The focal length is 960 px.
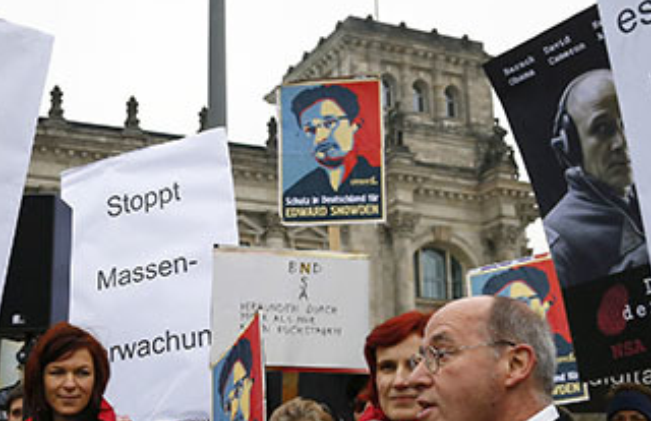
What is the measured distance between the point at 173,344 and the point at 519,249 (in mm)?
36467

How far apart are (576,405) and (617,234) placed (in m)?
5.29

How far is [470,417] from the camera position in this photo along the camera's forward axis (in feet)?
7.64

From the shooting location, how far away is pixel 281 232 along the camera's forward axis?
36163 millimetres

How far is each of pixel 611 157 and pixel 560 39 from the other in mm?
654

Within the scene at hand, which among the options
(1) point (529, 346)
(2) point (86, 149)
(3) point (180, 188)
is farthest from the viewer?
(2) point (86, 149)

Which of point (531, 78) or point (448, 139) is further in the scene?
point (448, 139)

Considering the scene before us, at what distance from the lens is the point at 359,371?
587cm

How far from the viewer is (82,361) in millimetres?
3912

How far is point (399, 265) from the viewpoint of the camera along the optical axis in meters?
39.3

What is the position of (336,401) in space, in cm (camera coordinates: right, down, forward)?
(7, 123, 614)

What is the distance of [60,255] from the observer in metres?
8.37

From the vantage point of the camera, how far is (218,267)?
547 cm

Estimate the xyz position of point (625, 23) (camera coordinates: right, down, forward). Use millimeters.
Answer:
(1136, -709, 3893)

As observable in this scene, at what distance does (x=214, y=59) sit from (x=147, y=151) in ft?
6.43

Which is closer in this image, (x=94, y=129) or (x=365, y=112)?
(x=365, y=112)

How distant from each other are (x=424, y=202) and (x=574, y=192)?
119ft

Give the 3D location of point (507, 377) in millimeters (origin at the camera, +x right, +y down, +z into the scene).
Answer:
(436, 404, 2360)

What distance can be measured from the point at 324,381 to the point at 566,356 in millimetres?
3301

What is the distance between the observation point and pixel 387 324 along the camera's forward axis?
378 centimetres

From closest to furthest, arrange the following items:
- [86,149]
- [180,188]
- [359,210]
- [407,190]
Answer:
[180,188] → [359,210] → [86,149] → [407,190]

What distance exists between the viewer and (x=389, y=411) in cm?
354
